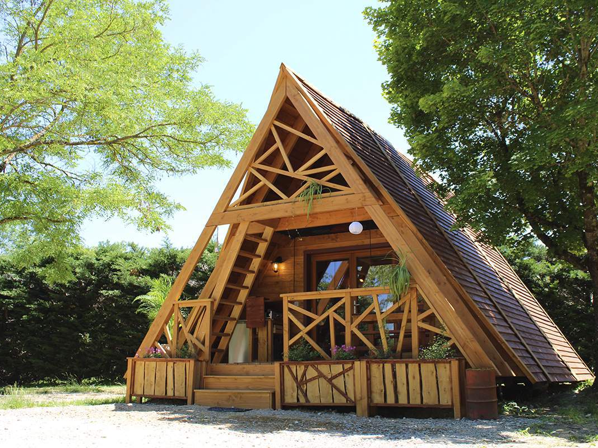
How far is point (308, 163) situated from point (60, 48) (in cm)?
653

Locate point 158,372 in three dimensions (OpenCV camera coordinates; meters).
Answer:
(-2.31, 2.44, 9.51)

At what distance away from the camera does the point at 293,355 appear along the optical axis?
8411mm

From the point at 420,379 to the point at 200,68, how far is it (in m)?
10.5

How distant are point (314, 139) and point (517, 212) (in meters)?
3.38

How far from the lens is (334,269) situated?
11314 mm

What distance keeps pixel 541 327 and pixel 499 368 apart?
389 cm

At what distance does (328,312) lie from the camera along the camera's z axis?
8.46 m

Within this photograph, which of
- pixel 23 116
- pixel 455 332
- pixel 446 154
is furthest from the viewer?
pixel 23 116

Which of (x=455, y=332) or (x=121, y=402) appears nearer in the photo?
(x=455, y=332)

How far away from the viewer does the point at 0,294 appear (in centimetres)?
1533

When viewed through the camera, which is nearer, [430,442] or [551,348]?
[430,442]

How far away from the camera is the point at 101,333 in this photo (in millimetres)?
14676

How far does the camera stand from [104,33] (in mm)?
13397

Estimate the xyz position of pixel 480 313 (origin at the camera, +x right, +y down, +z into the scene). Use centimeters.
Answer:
(258, 128, 813)

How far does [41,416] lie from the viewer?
7.25 meters

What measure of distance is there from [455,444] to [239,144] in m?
10.9

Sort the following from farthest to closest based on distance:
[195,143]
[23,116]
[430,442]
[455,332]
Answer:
[195,143] > [23,116] > [455,332] > [430,442]

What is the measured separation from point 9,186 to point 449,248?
30.2 feet

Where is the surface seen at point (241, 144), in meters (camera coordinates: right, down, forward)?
(-1.49, -2.06, 14.92)

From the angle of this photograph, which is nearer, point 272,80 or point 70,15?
point 272,80

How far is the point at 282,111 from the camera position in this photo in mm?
10261

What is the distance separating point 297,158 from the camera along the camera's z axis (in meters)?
11.2
